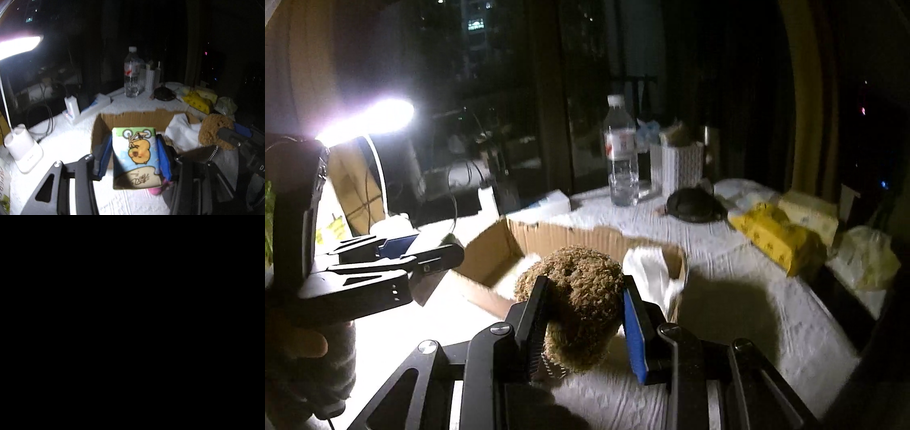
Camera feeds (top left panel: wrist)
The cardboard box located at (127, 117) is at a depth of 27 cm.
In camera coordinates, the tissue pack located at (135, 156) has a depth of 9 cm.
Comparing point (119, 200) with point (171, 87), the object at greater depth is point (171, 87).
In camera coordinates, point (184, 101) has a depth of 46 cm.
The range from the camera to point (143, 194) is 16 cm.
The cardboard box located at (127, 117) and point (171, 87) are 37 cm apart.
Depth comparison of point (73, 124) and point (113, 45): the farther is point (113, 45).
Point (148, 103) appears at a camera distance of 45 cm.
